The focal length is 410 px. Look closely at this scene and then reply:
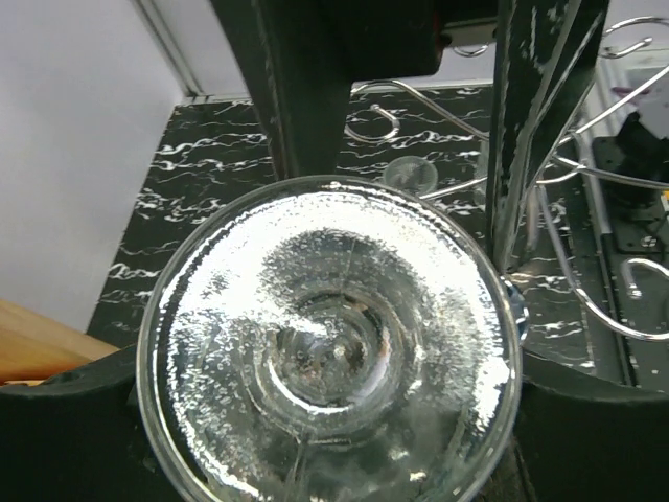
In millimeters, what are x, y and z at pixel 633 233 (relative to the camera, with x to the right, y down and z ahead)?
(401, -28, 542)

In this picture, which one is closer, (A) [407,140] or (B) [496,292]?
(B) [496,292]

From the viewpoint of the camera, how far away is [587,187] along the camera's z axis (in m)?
0.60

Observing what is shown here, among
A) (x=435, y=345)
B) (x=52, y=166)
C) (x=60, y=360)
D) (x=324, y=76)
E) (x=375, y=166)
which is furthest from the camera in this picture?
(x=375, y=166)

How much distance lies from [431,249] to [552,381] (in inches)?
1.32

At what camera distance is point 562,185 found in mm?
606

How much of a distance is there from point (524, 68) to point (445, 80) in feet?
2.37

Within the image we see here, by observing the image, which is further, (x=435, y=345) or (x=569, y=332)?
(x=569, y=332)

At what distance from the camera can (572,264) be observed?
0.55 m

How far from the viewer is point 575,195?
600mm

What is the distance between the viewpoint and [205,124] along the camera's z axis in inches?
31.18

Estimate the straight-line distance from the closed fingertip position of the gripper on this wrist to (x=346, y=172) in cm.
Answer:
55.3

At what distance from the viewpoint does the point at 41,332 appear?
237 mm

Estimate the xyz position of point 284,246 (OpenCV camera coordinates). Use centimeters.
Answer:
(-0.8, -0.1, 6.8)

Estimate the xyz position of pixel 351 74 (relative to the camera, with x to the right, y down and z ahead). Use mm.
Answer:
(7, -74, 168)

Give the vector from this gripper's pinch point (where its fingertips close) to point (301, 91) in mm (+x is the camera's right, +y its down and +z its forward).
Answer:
(-9, -73, -16)

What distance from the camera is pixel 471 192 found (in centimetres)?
62.2

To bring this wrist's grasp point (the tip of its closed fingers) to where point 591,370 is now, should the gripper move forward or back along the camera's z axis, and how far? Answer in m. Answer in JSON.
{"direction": "forward", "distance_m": 0.331}

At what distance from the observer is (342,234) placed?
68 millimetres

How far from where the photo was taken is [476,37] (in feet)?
0.48

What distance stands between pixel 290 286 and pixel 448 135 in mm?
676

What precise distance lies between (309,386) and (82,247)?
0.67 m

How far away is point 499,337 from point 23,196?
2.057 ft

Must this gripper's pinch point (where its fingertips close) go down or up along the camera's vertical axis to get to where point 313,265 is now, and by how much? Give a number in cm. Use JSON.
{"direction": "up", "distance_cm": 1.8}

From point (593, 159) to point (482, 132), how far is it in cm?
16.9

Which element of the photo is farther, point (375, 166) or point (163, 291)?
point (375, 166)

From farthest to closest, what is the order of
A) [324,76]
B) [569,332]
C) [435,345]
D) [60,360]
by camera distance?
[569,332] → [60,360] → [324,76] → [435,345]
